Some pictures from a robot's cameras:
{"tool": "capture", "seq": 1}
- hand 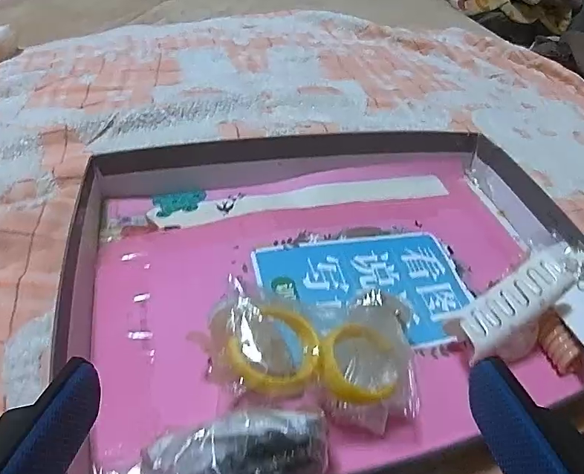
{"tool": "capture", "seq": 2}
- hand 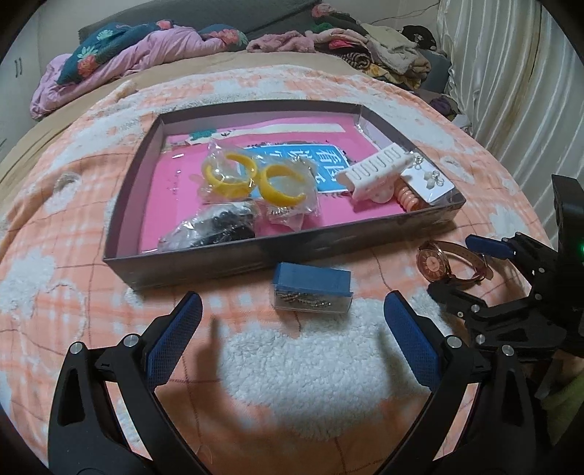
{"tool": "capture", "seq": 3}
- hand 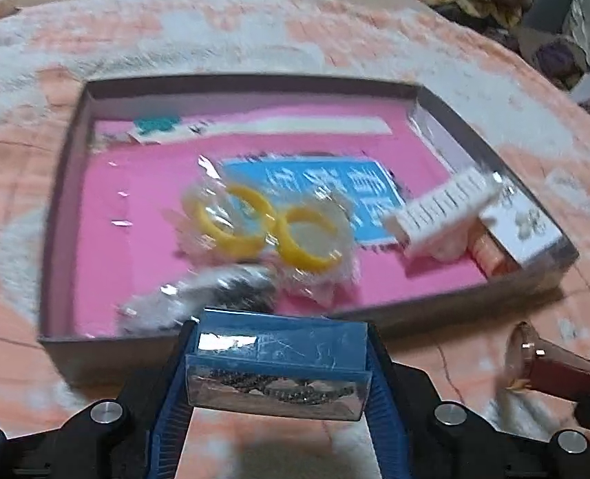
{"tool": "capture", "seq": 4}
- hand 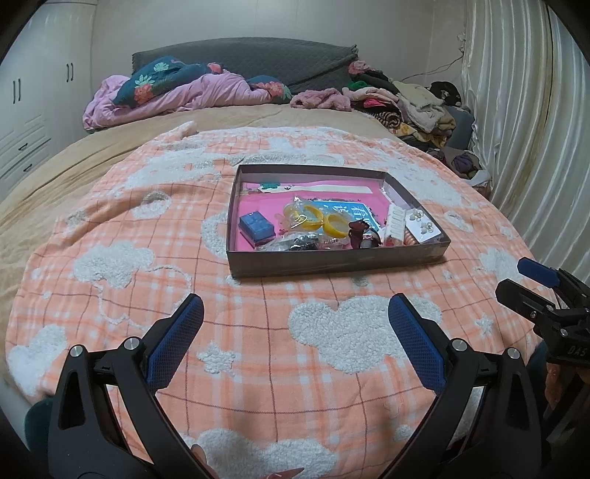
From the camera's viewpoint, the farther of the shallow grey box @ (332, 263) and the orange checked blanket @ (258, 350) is the shallow grey box.
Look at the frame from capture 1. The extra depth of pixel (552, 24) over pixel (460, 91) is 939 millimeters.
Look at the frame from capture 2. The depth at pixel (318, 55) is 1025 millimeters.
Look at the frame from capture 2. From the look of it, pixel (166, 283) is 131 millimeters from the camera.
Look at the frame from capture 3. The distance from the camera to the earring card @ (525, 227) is 245 millimeters.
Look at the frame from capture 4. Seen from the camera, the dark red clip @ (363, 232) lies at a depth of 257 millimeters.
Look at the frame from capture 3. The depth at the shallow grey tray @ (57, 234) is 188 millimeters.
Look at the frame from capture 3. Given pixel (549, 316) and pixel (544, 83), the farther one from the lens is pixel (544, 83).
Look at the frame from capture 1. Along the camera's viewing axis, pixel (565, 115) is 503 millimeters out.
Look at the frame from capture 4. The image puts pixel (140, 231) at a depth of 286 millimeters.
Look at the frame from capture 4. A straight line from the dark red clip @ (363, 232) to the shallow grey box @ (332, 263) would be 52 millimeters long.
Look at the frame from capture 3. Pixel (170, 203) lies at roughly 251 millimeters from the camera.
